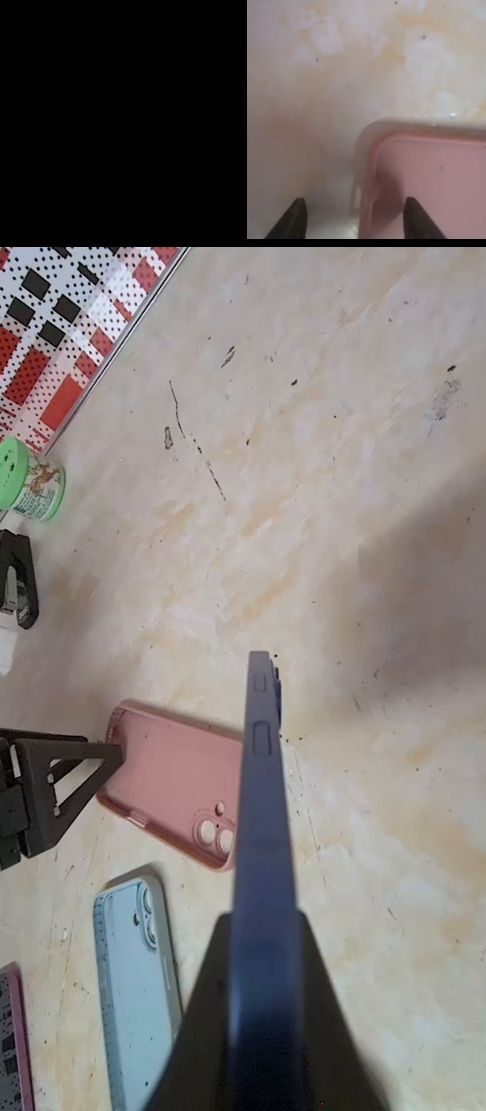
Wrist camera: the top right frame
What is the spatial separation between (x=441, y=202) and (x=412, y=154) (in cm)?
3.0

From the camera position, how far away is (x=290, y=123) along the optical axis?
93 mm

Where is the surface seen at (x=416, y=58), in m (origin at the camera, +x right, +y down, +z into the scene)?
(0.025, -0.029, 0.097)

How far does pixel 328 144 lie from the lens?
0.318 ft

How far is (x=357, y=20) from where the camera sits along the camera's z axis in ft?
0.293

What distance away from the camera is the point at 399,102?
9.9 centimetres

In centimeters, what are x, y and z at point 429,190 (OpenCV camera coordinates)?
(3.3, 3.5, 10.9)

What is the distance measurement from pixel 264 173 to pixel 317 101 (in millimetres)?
42

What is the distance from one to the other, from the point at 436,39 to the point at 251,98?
0.096 m

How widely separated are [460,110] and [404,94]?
3.1cm

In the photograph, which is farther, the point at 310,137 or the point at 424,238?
the point at 310,137

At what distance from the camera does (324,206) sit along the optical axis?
0.334 feet

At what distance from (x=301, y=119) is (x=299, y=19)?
0.045 metres

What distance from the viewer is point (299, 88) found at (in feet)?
0.297

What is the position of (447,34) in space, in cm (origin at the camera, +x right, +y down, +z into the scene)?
(4.1, -4.1, 9.7)

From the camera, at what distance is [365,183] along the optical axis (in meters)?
0.103

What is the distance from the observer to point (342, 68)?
0.302ft

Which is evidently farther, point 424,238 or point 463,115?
point 463,115

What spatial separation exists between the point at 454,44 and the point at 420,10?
24 millimetres

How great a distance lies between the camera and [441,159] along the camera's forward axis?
10.7 cm
